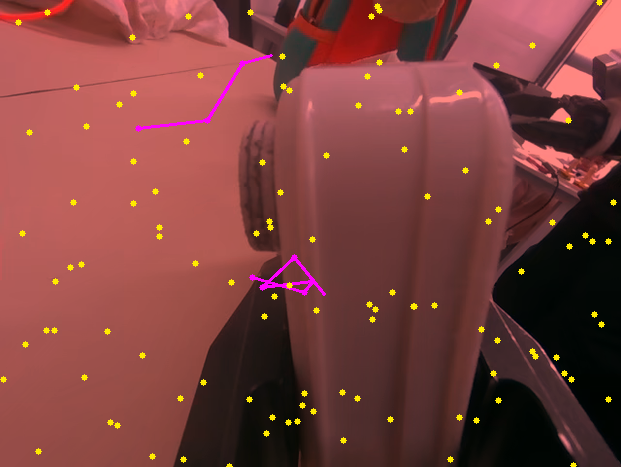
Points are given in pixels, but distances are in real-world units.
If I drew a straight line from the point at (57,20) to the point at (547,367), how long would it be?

49cm

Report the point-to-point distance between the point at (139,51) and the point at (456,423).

47cm

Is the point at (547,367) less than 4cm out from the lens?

No

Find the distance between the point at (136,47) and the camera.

42cm

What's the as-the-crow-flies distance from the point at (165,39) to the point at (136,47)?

9cm

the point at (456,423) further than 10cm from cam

No

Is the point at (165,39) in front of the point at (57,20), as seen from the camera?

No

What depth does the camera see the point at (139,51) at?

41cm

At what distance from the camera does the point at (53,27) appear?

36cm

